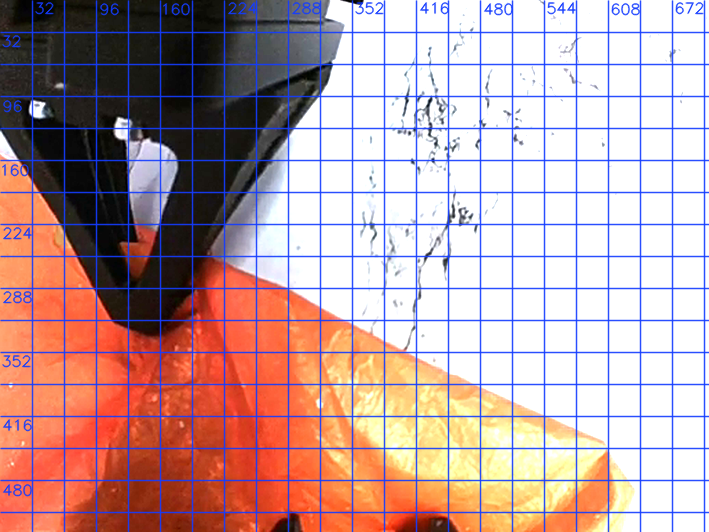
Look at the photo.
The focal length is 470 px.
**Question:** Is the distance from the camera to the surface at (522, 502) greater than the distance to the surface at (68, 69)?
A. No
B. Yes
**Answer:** B

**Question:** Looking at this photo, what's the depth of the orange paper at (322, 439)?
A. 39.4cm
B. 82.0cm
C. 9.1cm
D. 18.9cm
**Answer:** C

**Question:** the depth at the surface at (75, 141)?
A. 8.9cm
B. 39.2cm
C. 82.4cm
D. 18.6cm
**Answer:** A

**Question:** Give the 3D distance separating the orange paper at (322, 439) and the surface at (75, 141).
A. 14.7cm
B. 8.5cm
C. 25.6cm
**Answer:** B

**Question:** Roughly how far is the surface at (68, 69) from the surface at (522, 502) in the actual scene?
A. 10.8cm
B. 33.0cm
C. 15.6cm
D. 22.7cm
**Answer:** A

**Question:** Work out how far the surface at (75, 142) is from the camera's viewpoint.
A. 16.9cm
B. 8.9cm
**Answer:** B

